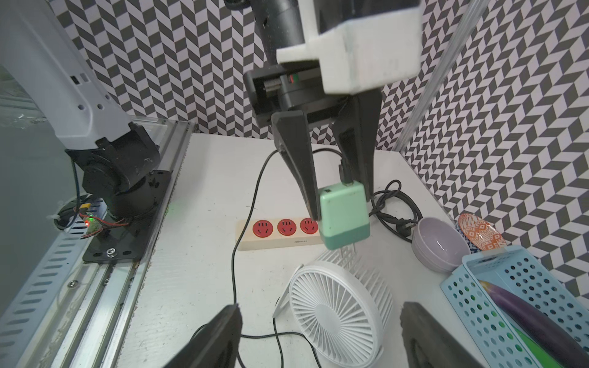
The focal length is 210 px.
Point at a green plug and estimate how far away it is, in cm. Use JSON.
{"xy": [343, 220], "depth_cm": 15.8}
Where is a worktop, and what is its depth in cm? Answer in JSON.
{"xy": [204, 197], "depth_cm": 43.4}
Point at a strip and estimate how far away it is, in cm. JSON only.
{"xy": [280, 242], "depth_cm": 38.8}
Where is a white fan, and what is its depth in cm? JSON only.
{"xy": [334, 315], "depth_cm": 24.1}
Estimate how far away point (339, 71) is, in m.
0.080
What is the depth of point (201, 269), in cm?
33.7
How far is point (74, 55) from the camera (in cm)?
22.1
